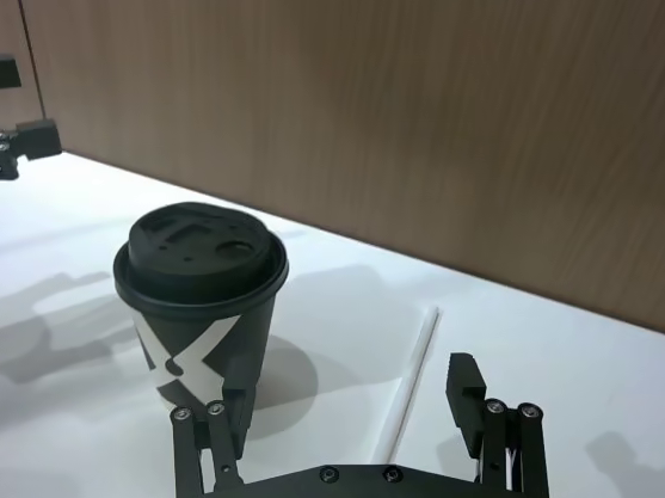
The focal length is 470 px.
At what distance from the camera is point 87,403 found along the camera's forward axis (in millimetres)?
274

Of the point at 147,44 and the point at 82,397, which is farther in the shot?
the point at 147,44

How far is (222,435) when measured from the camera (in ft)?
0.460

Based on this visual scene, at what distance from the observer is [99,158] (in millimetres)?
591

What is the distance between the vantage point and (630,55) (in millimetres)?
326

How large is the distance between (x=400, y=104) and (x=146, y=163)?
0.322 m

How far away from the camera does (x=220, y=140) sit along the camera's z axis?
0.500 metres

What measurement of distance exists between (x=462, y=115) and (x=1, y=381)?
381 mm

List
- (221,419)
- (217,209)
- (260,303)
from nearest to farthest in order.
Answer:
1. (221,419)
2. (260,303)
3. (217,209)

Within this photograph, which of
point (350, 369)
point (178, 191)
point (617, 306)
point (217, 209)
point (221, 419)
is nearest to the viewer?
point (221, 419)

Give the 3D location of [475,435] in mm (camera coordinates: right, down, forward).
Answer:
(44, 58, 144)

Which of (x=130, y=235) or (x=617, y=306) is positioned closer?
(x=130, y=235)

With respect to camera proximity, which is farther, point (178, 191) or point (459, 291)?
point (178, 191)

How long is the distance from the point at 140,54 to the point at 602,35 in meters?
0.427

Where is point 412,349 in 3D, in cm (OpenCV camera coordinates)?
(5.9, 7.4, 34.7)

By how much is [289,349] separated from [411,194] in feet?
0.628

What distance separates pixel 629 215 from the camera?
14.55 inches

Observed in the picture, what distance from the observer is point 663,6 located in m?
0.309

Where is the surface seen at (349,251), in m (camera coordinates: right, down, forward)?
(0.016, 0.003, 0.463)

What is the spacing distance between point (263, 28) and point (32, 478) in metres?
0.382

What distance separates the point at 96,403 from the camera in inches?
10.83

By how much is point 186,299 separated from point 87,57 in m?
0.443

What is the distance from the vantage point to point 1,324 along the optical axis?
32.4 centimetres
